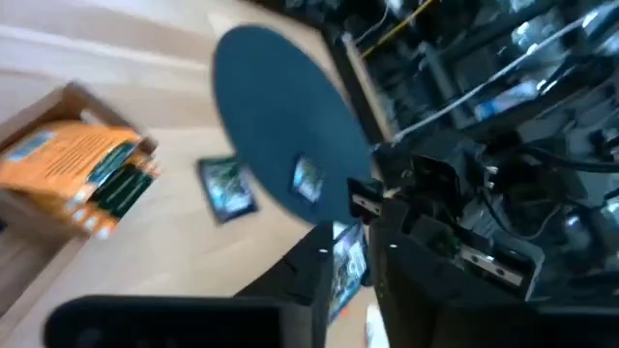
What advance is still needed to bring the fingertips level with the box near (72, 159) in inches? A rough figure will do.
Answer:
4 inches
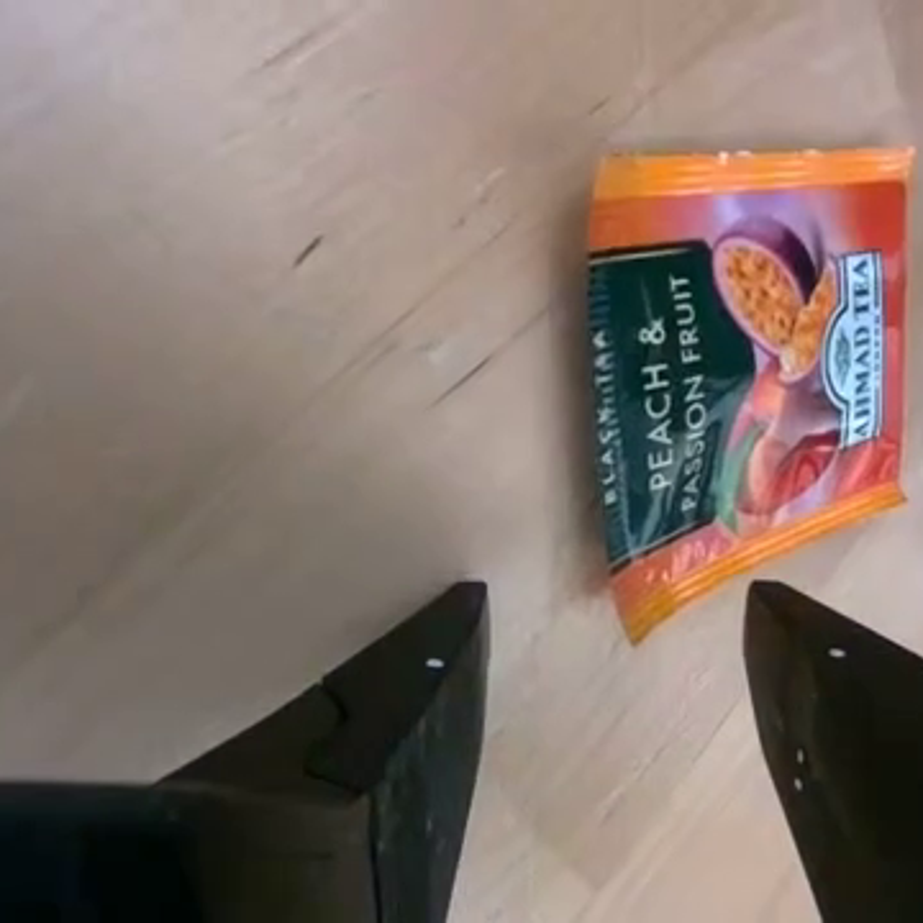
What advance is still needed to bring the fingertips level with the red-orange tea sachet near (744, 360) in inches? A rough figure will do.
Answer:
1 inch
